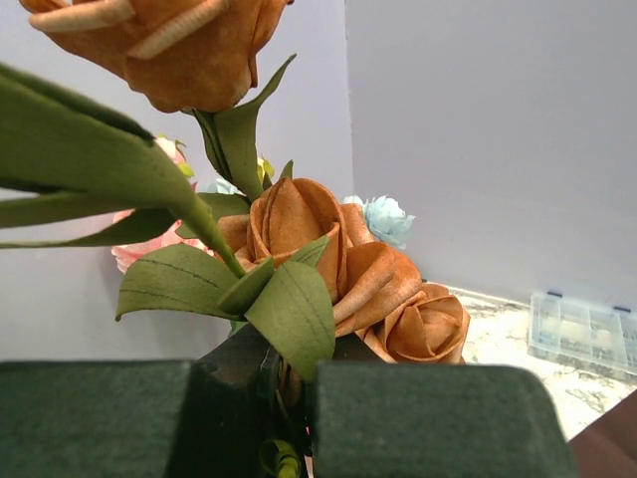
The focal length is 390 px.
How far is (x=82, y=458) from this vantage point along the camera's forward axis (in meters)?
0.029

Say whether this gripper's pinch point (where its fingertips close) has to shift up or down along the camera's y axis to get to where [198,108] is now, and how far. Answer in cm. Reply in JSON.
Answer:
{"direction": "up", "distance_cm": 5.6}

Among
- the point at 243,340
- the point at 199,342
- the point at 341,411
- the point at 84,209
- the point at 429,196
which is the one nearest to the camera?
the point at 341,411

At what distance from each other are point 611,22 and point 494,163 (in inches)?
9.51

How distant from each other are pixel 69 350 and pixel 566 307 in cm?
83.8

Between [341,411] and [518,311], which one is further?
[518,311]

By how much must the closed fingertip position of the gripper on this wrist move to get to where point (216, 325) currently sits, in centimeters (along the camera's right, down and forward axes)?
(-11.9, 7.8, 31.5)

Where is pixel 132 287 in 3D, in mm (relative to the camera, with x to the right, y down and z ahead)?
(-48, 11, 98)

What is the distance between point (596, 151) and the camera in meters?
0.601

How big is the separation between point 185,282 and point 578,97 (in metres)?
0.666

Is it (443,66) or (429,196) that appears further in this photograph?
(429,196)

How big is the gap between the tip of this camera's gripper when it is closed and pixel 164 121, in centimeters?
26.6

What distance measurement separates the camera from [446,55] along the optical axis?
0.605 metres

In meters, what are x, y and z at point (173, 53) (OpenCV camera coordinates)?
(-0.035, -0.045, 0.091)

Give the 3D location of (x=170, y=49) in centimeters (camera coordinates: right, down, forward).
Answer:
(-3.5, -4.6, 9.1)

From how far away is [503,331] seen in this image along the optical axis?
0.780 metres

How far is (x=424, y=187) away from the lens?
0.765 meters

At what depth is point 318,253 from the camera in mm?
104

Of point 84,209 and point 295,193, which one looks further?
point 295,193

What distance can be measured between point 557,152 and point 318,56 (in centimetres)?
41.2

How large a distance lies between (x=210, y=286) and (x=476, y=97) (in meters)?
0.645

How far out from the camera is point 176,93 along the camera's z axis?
0.099 m

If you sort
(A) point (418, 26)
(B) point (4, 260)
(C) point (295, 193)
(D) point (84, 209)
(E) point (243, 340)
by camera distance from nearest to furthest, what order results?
(D) point (84, 209), (E) point (243, 340), (C) point (295, 193), (B) point (4, 260), (A) point (418, 26)

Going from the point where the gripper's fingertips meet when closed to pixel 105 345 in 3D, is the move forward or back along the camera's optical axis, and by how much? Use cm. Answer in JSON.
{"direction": "forward", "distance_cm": 16.9}

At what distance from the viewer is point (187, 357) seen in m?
0.425

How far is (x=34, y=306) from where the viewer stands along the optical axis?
25.8 centimetres

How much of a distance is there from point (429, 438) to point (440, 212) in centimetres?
79.4
